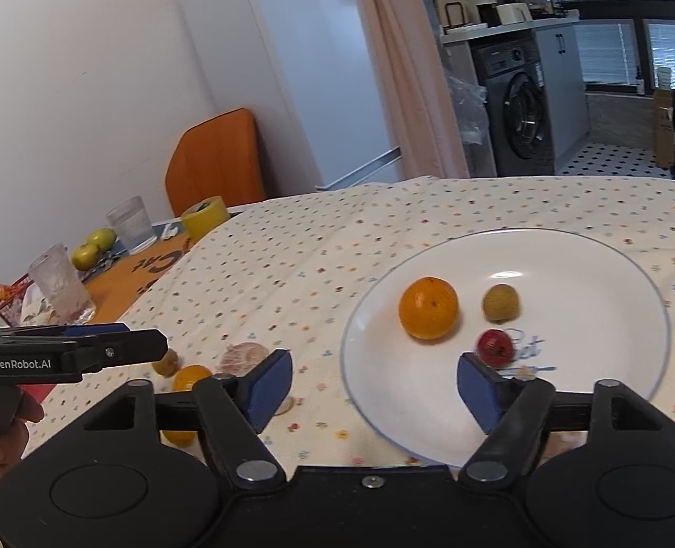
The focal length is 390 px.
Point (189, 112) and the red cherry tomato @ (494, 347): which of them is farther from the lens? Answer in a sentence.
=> Between point (189, 112) and the red cherry tomato @ (494, 347), the greater distance from the camera belongs to point (189, 112).
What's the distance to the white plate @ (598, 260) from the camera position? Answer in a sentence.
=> From the lens, the white plate @ (598, 260) is about 23.2 cm away.
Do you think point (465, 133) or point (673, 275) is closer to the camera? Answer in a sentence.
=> When point (465, 133) and point (673, 275) are compared by distance to the camera, the closer is point (673, 275).
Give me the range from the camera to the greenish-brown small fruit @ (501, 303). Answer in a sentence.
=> Measured from the camera, the greenish-brown small fruit @ (501, 303) is 24.9 cm away.
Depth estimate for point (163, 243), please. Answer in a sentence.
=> The range from the camera to point (163, 243) is 71.8 cm.
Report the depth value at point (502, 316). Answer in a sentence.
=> The range from the camera to point (502, 316) is 25.2 cm.
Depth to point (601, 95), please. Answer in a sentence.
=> Measured from the camera, point (601, 95) is 191.6 cm away.
